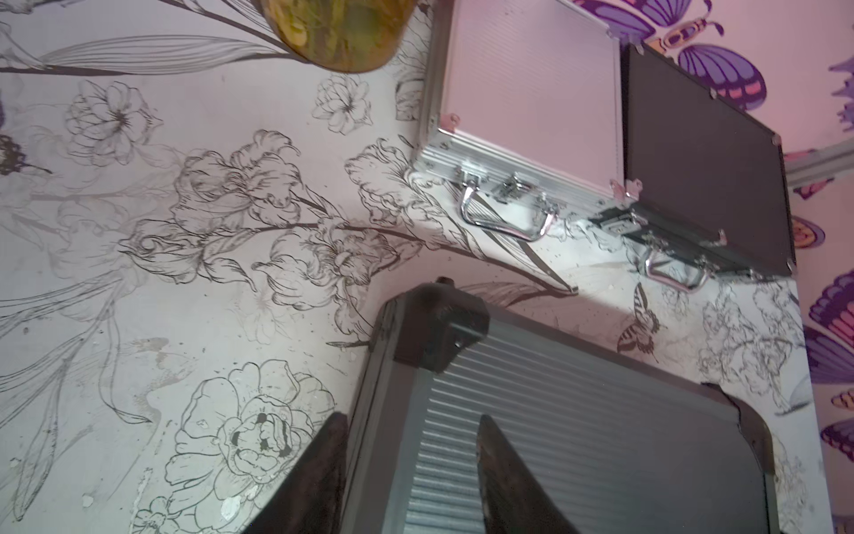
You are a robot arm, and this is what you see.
(1) how far forward along the approach axis is the poker case at (647,453) relative to the finger tips
Solution: Approx. 6.7 centimeters
(2) my fingertips and the handle at (505,228), less than 10 centimeters apart? (yes/no)
Solution: No
(3) I need to line up with the poker case at (647,453). How far sideways?
Solution: 16.3 centimeters to the right
